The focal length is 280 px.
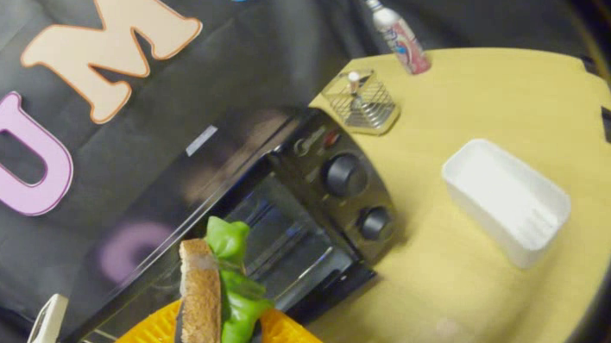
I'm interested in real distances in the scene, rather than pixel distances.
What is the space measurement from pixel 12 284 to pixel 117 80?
790 millimetres

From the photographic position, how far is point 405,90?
0.541m

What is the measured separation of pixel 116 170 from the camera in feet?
1.852

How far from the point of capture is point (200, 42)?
604 millimetres

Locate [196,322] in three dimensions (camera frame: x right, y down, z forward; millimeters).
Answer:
(-37, 66, 87)

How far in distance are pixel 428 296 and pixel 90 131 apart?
713mm

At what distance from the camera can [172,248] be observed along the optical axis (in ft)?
0.574

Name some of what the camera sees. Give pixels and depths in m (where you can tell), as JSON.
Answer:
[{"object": "glass door", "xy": [290, 246]}, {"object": "black toaster oven", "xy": [264, 212]}, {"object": "bottle", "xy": [399, 37], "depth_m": 0.500}, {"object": "white rectangular tub", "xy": [506, 202]}, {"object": "sandwich", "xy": [217, 298], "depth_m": 0.100}, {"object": "small wire basket", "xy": [363, 100]}]

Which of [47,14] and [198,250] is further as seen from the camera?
[47,14]

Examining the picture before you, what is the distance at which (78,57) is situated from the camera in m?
0.441

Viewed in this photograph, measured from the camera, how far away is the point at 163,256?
172mm

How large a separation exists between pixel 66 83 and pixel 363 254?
2.269 ft

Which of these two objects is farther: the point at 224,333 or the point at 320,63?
the point at 320,63

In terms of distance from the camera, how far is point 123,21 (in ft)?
1.569

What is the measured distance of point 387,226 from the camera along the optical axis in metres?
0.252

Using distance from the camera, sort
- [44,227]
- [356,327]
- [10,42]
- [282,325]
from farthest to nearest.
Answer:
[44,227], [10,42], [356,327], [282,325]

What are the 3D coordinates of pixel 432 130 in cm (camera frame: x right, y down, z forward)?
(20.5, -7.3, 41.0)

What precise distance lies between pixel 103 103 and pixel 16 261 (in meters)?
0.594
